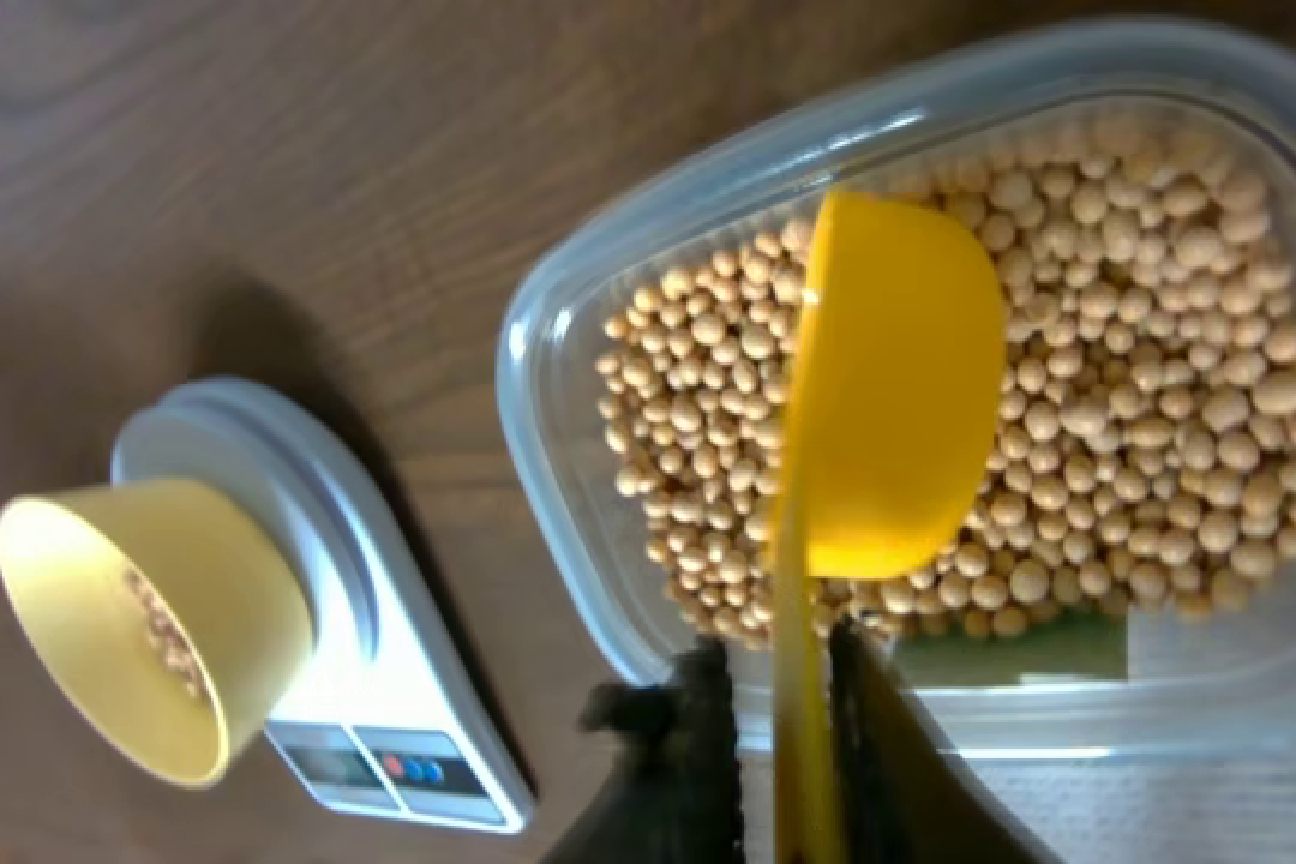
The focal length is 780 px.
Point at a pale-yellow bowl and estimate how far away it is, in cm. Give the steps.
Position in the image: (157, 526)
Endpoints: (45, 495), (265, 715)
Apparent span = sqrt((265 - 45)^2 + (715 - 495)^2) = 311 px
Physical span: about 10.2 cm
Distance from the camera = focal length * physical span / apparent span = 780 * 10.2 / 311 = 25.6 cm
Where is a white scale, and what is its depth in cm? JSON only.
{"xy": [382, 733], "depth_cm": 33.9}
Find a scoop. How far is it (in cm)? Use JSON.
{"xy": [898, 358], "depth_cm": 12.4}
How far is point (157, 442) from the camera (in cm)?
29.6
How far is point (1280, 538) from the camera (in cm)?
13.2
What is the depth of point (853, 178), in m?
0.131
